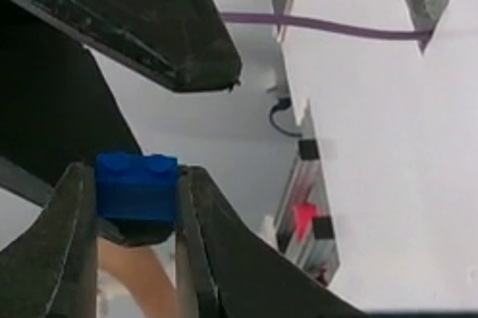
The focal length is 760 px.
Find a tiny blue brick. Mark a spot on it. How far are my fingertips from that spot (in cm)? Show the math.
Where the fingertips would meet: at (140, 175), depth ≈ 14.9 cm
Tiny blue brick: at (133, 185), depth ≈ 13.9 cm
Forward = object depth − fingertip depth = 13.9 − 14.9 = -1.0 cm
Right of the fingertips ≈ -0.1 cm
Down from the fingertips ≈ 0.0 cm
Total distance = √(forward² + right² + down²) = √((-1.0)² + (-0.1)² + 0.0²) = 1.0 cm
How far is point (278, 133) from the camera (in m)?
1.668
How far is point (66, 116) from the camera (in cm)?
17.8
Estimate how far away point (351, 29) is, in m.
0.806
